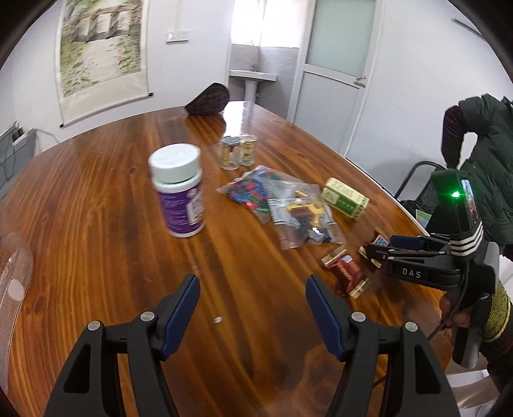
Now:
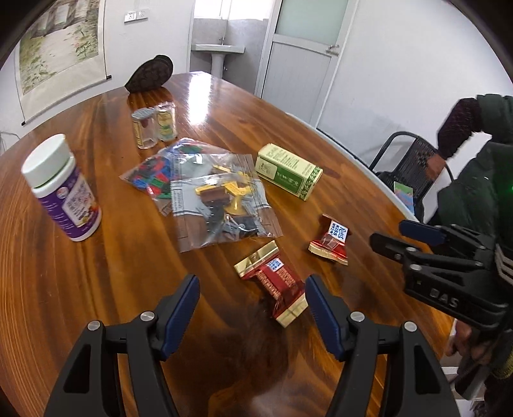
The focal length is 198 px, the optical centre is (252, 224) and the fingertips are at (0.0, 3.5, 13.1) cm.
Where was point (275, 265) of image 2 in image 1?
[347, 259]
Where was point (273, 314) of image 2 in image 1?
[347, 291]
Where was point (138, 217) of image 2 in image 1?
[239, 223]
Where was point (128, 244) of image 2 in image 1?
[236, 243]
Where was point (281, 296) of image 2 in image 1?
[353, 278]
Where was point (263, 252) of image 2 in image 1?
[337, 251]
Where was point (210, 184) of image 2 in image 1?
[296, 204]
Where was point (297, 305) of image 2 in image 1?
[360, 286]
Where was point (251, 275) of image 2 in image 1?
[333, 265]
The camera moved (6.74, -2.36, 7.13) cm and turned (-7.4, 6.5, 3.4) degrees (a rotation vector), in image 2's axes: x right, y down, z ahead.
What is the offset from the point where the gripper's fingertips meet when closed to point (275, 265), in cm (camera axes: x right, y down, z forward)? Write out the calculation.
Match in image 1: (347, 259)
Lens distortion: too large to triangulate
Depth ≈ 14.4 cm
Right of the camera = (x - centre x) * depth / focal length = (275 - 252) * 14.4 / 198 = 1.7 cm
Down from the camera = (y - centre y) * depth / focal length = (265 - 224) * 14.4 / 198 = 3.0 cm
Offset = (right, down, depth) - fingertips = (1.7, 3.0, 14.4) - (0.0, 3.5, 13.1) = (1.7, -0.5, 1.3) cm
Between the fingers? maybe
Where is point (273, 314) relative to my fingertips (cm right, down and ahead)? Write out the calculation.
Match in image 1: (347, 291)
Lens distortion: noticeable, but triangulation still works here
With the camera's turn undone = (347, 291) rotated by (7.4, -6.5, -3.4) degrees = (321, 257)
Shift in y = 257 - 314 = -57 px
Pixels from centre = 257 - 224 = 33 px
Depth = (focal length * move down - pixels from centre * move ahead) / shift = (198 * (-2.36) - 33 * 7.13) / (-57) = (-467.28 - 235.29) / (-57) = -702.57 / (-57) = 12.3 cm
Right of the camera ≈ 1.4 cm
Down from the camera ≈ 6.1 cm
Offset = (right, down, depth) - fingertips = (1.4, 6.1, 12.3) - (0.0, 3.5, 13.1) = (1.4, 2.6, -0.8) cm
Between the fingers? no
